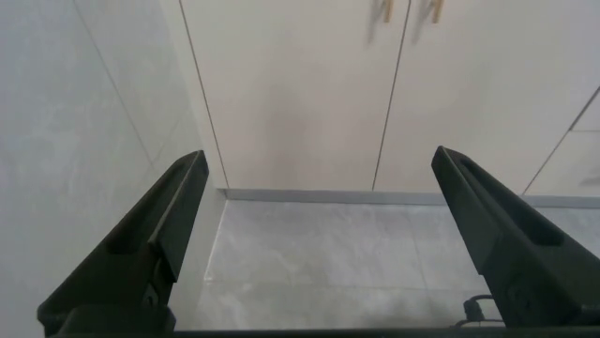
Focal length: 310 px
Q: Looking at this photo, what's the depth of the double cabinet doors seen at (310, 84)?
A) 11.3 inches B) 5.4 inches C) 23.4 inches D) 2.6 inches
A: C
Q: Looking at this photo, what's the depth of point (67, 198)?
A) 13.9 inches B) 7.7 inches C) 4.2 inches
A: A
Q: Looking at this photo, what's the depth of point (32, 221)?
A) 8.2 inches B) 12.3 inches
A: B
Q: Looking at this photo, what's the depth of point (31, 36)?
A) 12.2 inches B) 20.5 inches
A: A
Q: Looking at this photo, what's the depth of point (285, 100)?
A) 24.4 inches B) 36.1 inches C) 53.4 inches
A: A
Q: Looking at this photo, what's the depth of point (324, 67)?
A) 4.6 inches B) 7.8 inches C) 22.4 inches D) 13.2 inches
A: C
